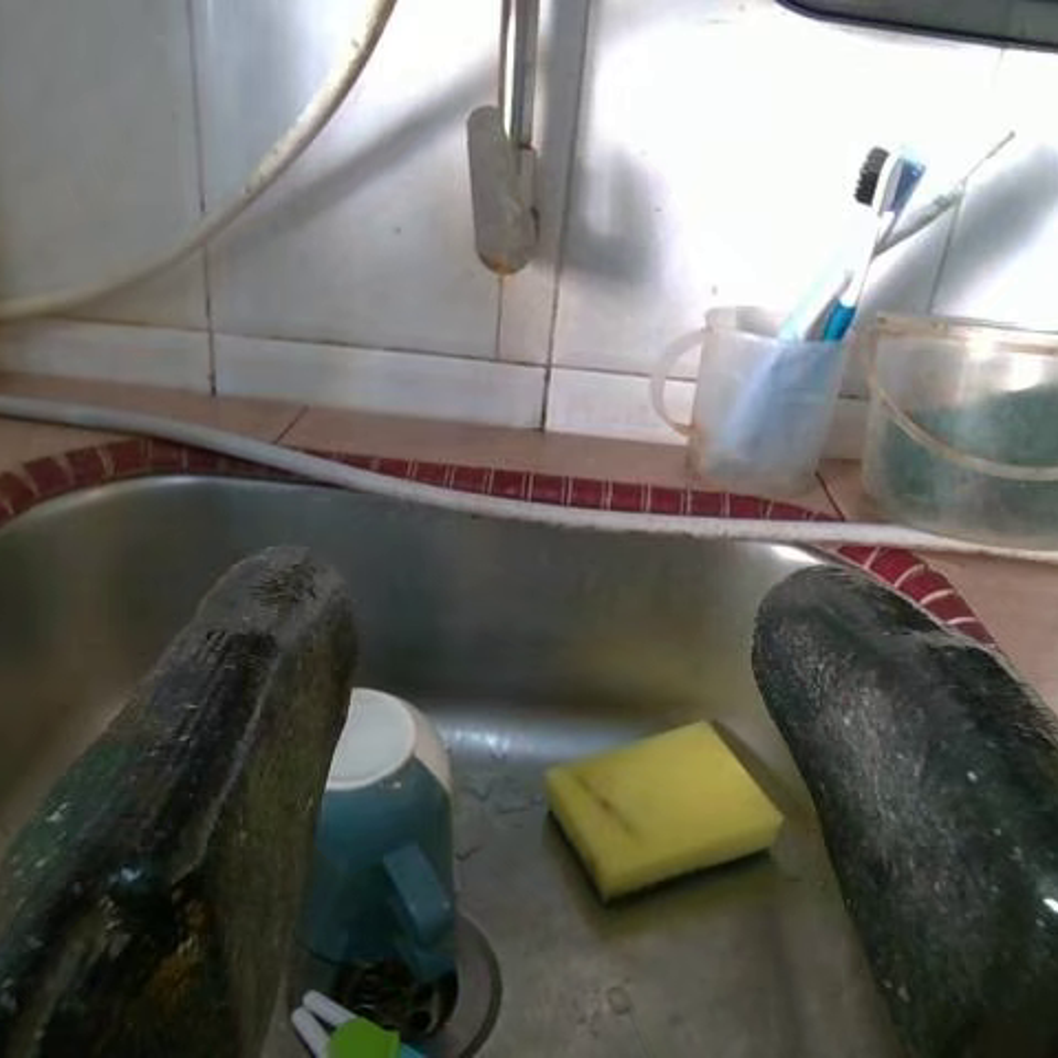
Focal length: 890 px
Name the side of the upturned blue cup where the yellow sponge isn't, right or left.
Left
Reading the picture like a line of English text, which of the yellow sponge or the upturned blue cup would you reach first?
The upturned blue cup
